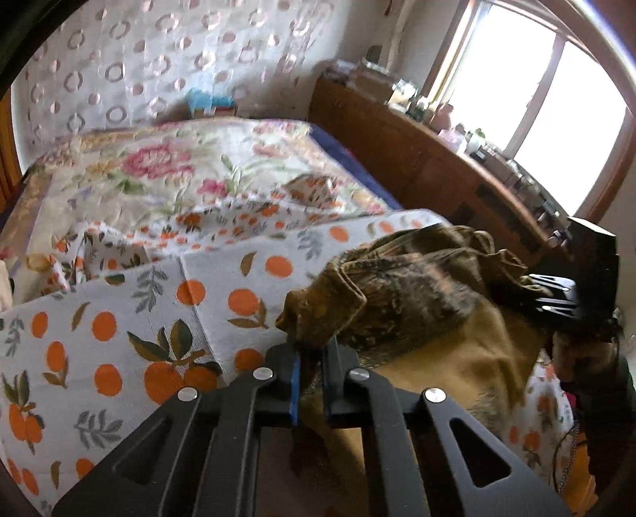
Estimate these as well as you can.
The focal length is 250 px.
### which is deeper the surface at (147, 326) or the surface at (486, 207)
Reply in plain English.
The surface at (486, 207) sits farther back.

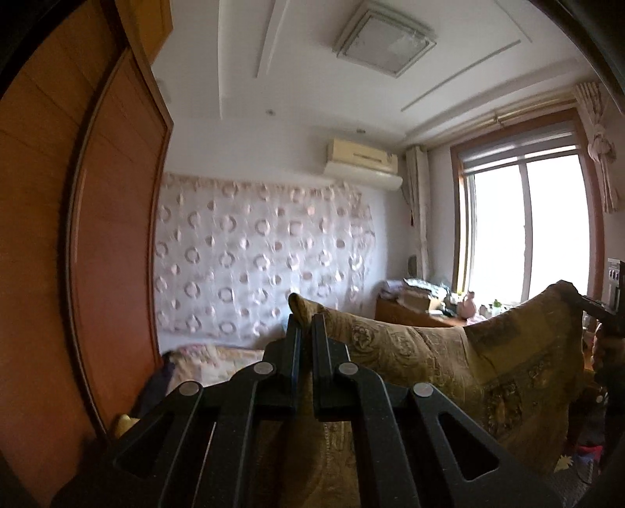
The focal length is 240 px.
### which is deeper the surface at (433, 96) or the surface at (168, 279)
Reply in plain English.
The surface at (168, 279) sits farther back.

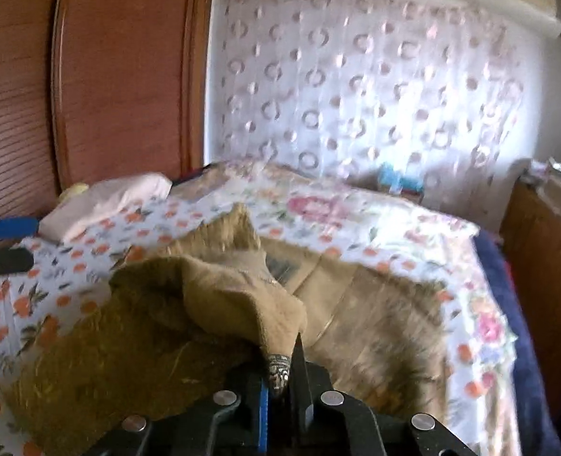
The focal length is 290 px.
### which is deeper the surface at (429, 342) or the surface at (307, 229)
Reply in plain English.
The surface at (307, 229) sits farther back.

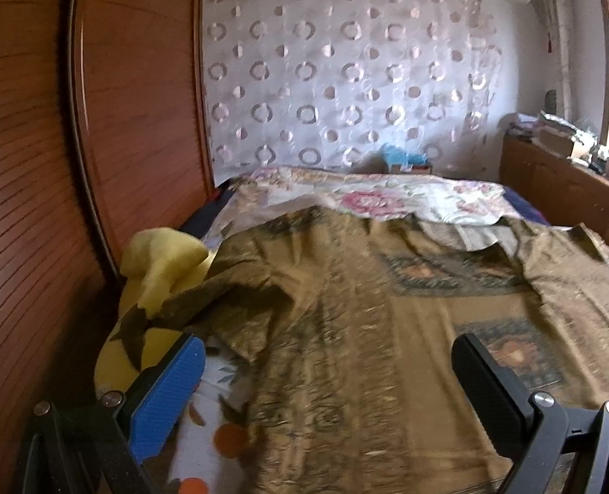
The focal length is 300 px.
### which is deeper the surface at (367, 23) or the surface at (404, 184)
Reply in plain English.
The surface at (367, 23) sits farther back.

